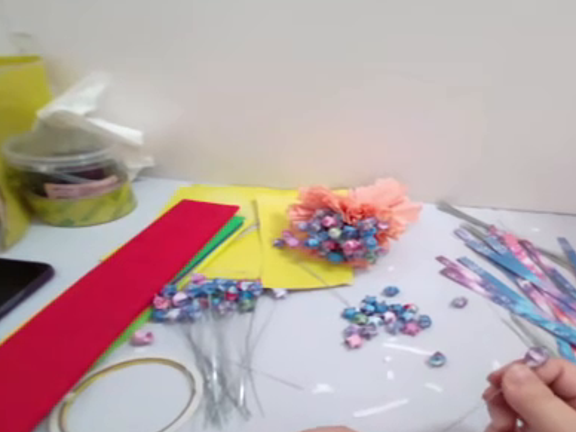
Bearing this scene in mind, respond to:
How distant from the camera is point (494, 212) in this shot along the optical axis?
1.849 feet

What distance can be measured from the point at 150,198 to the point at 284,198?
0.541 ft

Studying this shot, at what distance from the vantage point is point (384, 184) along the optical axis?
0.526 metres

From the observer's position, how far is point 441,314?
40.9 cm

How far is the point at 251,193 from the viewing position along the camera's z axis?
23.67 inches

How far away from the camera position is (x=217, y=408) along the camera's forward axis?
0.351 m

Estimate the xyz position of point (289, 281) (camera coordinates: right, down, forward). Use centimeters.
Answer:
(0.3, 8.2, 45.5)

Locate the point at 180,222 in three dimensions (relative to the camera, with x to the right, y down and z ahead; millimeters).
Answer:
(-104, 9, 535)

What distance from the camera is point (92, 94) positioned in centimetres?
56.4

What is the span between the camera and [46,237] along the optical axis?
0.665m

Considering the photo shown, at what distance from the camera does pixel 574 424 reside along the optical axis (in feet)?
0.621

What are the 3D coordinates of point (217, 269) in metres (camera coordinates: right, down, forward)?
(-0.061, 0.067, 0.474)

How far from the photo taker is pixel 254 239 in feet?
1.699
